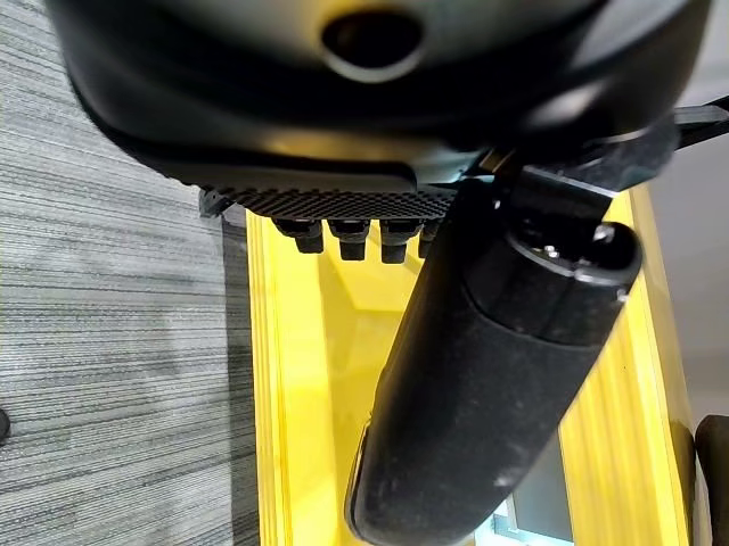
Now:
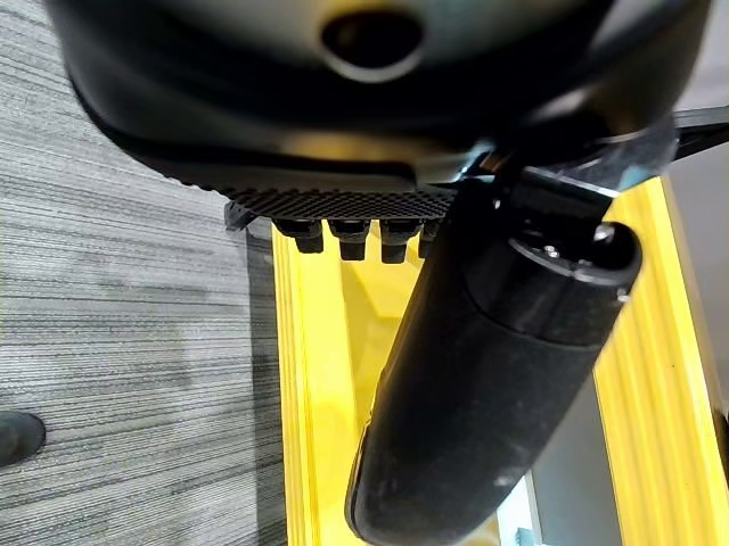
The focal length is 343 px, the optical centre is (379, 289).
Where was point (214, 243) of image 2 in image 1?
[188, 230]
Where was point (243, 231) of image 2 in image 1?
[218, 218]
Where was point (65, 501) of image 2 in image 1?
[31, 493]
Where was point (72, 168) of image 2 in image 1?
[36, 150]
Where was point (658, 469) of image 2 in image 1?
[610, 464]
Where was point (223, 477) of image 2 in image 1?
[197, 468]
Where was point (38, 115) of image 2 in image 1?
[0, 93]
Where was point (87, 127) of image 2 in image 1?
[51, 106]
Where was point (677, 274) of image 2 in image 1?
hidden
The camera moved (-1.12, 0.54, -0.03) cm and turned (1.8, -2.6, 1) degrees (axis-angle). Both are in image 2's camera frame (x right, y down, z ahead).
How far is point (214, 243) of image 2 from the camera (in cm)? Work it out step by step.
Same point in image 1: (188, 230)
Lens distortion: small
With the camera's turn undone = (188, 230) rotated by (-1.8, 2.6, -1) degrees = (208, 245)
Parallax in x = 208 - 214 = -6 px, too small to triangulate
Depth ≈ 60.0 cm
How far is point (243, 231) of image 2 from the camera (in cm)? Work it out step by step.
Same point in image 1: (218, 218)
Lens distortion: small
With the camera's turn undone = (218, 218) rotated by (-1.8, 2.6, -1) degrees = (236, 233)
Parallax in x = 236 - 243 = -7 px, too small to triangulate
Depth ≈ 63.8 cm
